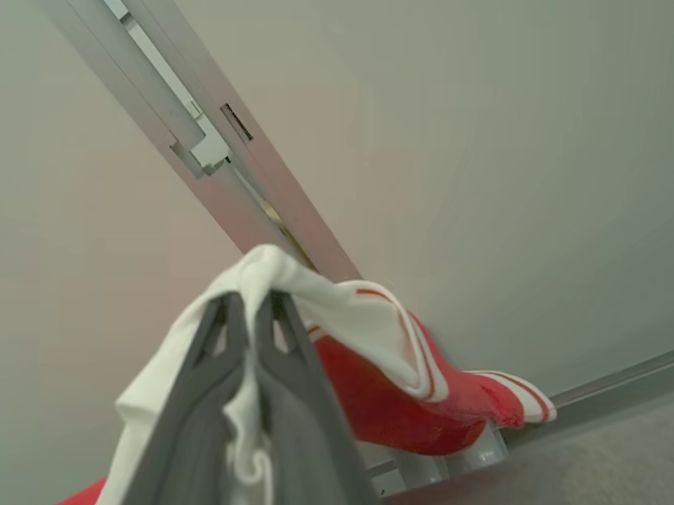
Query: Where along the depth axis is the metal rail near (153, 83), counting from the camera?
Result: The depth is 36.3 centimetres.
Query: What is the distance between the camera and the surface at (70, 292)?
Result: Roughly 43.7 centimetres from the viewpoint.
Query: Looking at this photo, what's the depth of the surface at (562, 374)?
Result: About 50.2 centimetres from the camera.
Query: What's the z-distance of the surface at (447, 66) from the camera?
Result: 37.1 centimetres from the camera.
